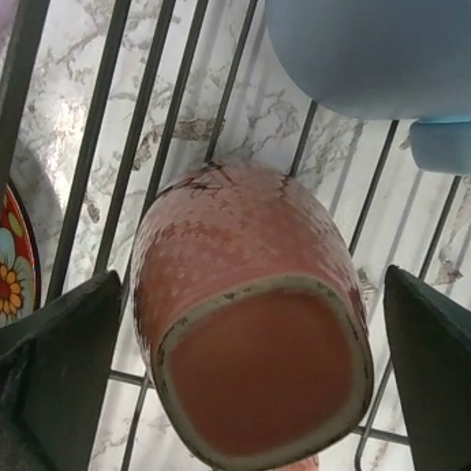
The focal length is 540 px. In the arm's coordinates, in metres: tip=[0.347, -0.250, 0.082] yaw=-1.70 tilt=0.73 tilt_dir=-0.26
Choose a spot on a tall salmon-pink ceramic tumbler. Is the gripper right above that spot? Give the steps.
Tall salmon-pink ceramic tumbler: pixel (250, 313)
Going straight down, the gripper lands at: (250, 285)
Offset right in the image ≈ -0.005 m
Offset up in the image ≈ 0.007 m, ignoring height (the point only appears below the landing spot because of the viewpoint)
Image right, in the arm's axes = (cos(yaw), sin(yaw)) = (cos(-1.70), sin(-1.70)) = (-0.129, -0.992)
Image up, in the arm's axes = (-sin(yaw), cos(yaw)) = (0.992, -0.129)
Move = offset right * image right + offset up * image up = -0.005 * (-0.129, -0.992) + 0.007 * (0.992, -0.129) = (0.008, 0.004) m
New position = tip + move = (0.347, -0.250) + (0.008, 0.004) = (0.355, -0.246) m
Length of the move = sqrt(0.008^2 + 0.004^2) = 0.009 m
Lined up (within 0.02 m)? 0.009 < 0.02, so yes
